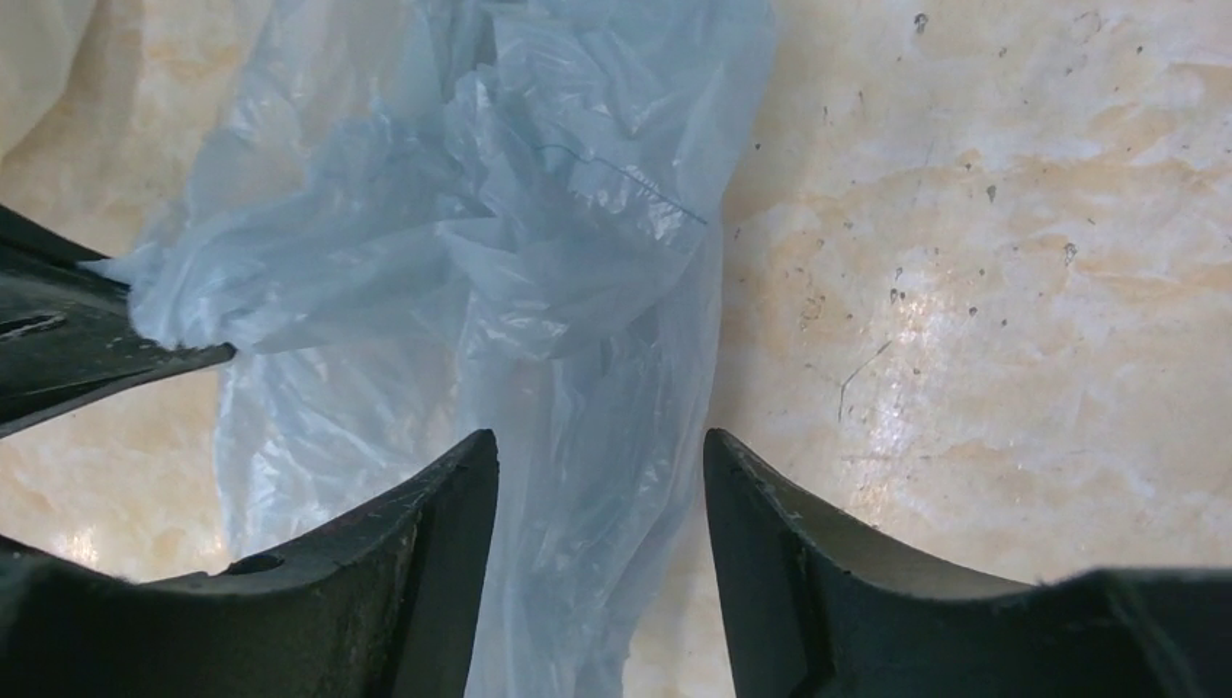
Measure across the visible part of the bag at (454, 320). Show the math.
True size ~ 18.0 cm
Opposite edges: (106, 261), (714, 365)
Apparent size = sqrt((714 - 106)**2 + (365 - 261)**2) = 617 px
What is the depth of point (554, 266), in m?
0.216
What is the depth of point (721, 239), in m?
0.211
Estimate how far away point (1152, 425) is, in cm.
19.5
